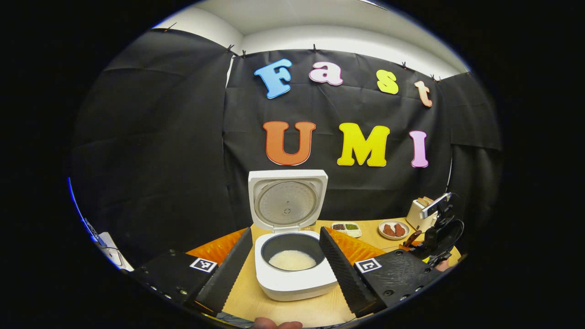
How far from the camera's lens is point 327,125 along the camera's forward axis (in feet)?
2.830

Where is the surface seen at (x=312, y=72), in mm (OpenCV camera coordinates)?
(145, -743, 808)

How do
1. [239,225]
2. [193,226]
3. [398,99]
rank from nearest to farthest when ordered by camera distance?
1. [193,226]
2. [398,99]
3. [239,225]

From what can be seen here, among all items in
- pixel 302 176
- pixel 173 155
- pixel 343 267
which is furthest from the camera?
pixel 173 155

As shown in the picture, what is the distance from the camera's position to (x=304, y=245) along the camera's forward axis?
460 millimetres

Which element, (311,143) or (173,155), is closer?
(173,155)

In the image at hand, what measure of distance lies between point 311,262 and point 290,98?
39.77 inches

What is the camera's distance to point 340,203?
0.894m

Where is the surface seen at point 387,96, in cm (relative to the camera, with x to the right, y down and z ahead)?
(66.0, -55.1, 73.1)

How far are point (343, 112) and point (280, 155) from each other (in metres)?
0.515

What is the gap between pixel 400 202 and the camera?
80.6cm

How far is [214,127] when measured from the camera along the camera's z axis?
2.608 ft

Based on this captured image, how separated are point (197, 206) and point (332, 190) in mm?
837

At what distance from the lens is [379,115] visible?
0.777m

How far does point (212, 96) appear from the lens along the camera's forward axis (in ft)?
2.408

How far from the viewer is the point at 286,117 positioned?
0.890 meters

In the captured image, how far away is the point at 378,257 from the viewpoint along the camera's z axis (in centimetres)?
6.4

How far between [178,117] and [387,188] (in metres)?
1.344

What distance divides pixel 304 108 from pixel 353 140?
1.285 ft

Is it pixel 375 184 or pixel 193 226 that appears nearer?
pixel 193 226

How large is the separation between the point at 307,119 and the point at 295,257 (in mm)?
841

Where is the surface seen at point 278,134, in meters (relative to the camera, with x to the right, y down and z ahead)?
(-0.086, -0.236, 0.908)

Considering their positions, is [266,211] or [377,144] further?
[377,144]
